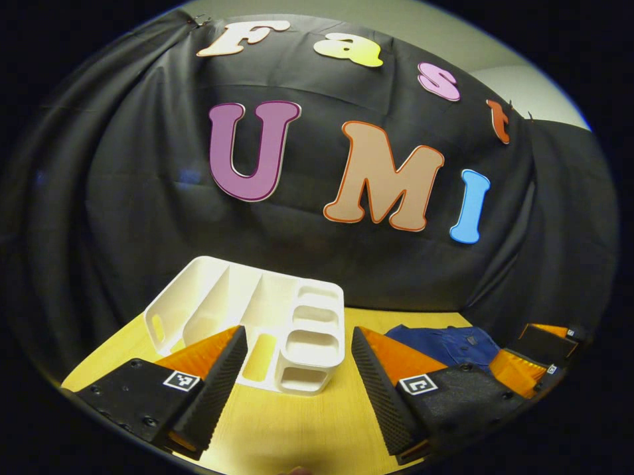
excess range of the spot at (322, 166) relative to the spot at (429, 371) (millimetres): 422
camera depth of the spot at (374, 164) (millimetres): 501
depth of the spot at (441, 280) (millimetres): 634
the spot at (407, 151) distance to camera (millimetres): 497
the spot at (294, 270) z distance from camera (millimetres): 583
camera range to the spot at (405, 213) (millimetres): 556
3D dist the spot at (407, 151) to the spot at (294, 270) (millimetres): 491
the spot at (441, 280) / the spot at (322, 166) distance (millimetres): 571
